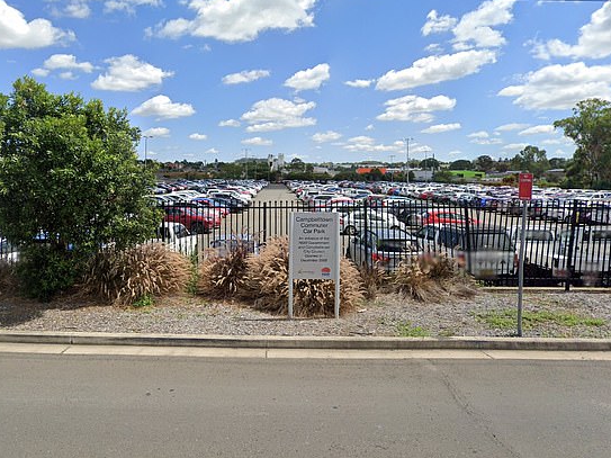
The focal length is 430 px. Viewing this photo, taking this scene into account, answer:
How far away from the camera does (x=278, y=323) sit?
6.47 m

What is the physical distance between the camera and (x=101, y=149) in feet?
22.4

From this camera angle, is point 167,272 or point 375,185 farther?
point 375,185

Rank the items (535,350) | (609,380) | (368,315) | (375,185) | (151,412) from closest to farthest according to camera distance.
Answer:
1. (151,412)
2. (609,380)
3. (535,350)
4. (368,315)
5. (375,185)

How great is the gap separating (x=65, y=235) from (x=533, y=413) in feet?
22.0

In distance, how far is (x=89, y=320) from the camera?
6467mm

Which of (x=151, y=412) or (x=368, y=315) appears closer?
(x=151, y=412)

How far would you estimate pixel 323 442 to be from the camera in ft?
10.9

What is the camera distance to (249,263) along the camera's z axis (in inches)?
308

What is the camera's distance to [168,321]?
6476mm

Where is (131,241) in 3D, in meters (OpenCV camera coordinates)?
(-2.92, 0.21, 7.26)

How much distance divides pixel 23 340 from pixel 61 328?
1.54 feet

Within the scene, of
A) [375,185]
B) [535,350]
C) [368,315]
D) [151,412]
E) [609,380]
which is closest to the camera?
[151,412]

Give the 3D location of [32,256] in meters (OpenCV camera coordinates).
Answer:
(-4.46, 0.44, 7.09)

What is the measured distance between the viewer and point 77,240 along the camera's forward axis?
22.7ft

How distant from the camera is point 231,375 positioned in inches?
186

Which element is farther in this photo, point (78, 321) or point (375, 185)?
point (375, 185)

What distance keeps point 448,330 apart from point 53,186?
6103 mm

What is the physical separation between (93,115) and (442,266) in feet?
22.8

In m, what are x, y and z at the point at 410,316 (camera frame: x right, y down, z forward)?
(1.66, 1.40, 6.84)

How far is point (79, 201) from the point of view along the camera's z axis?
21.8 feet

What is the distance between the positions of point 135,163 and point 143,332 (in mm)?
3021

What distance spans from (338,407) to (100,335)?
11.6 ft
